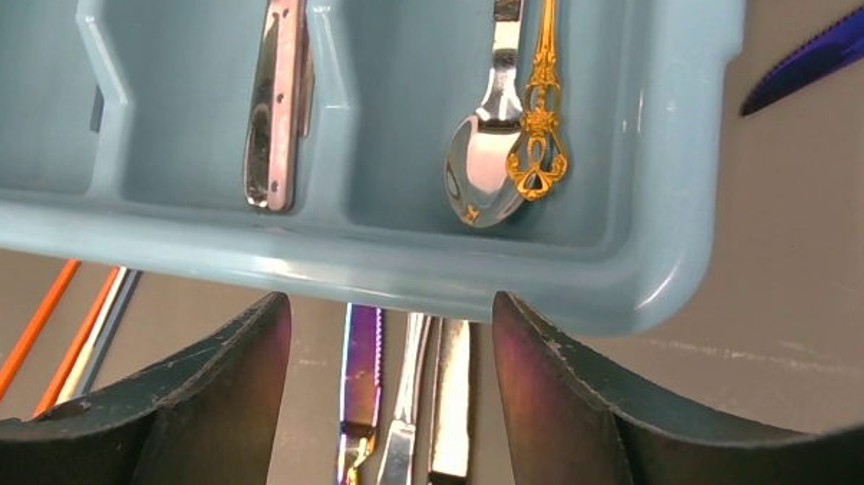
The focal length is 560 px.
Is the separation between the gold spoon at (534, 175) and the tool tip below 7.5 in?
Yes.
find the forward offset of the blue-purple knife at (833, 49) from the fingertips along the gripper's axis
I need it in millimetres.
119 mm.
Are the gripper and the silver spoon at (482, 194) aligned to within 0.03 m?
No.
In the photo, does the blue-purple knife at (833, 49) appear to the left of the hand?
No.
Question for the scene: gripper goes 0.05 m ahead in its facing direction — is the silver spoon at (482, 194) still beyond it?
Yes.
